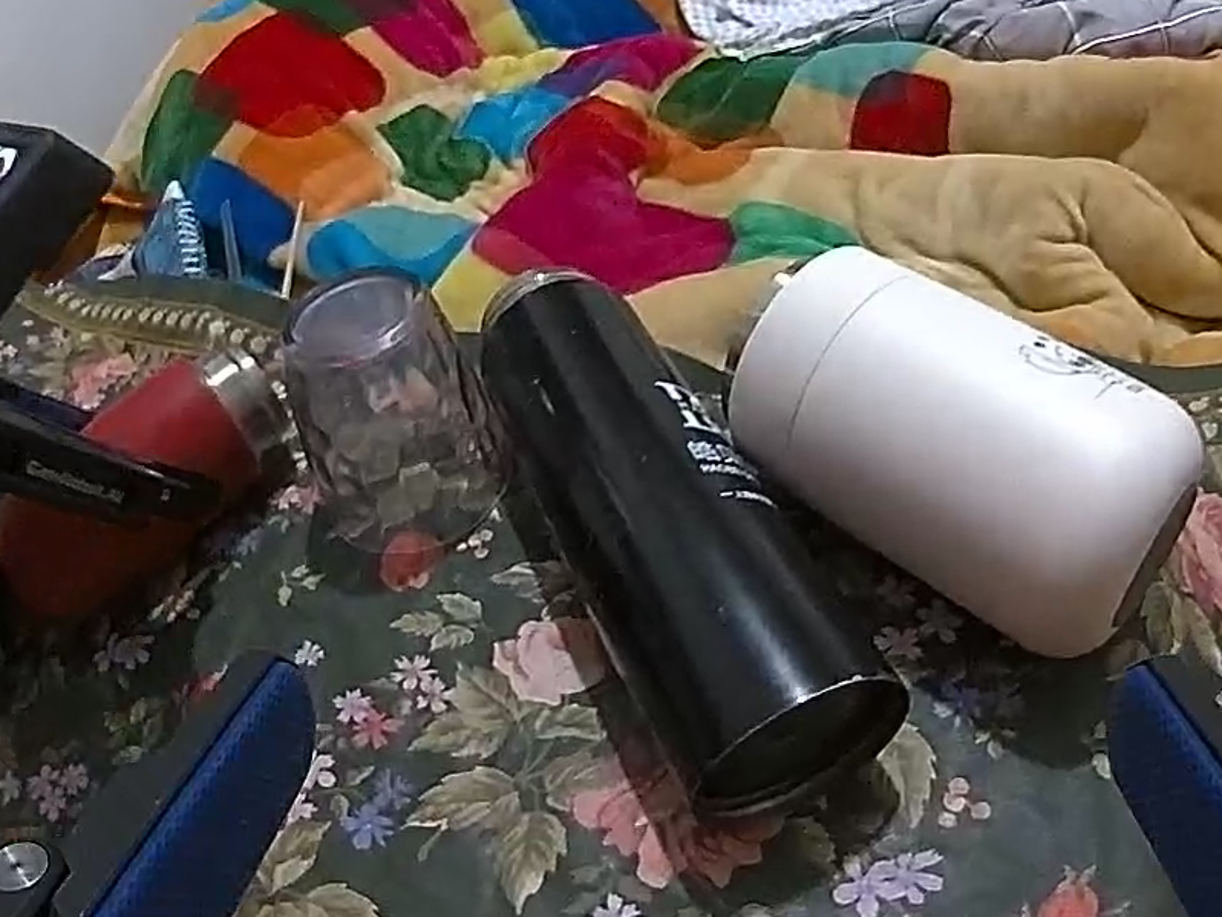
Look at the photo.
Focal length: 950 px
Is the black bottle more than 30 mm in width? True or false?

true

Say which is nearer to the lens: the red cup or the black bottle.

black bottle

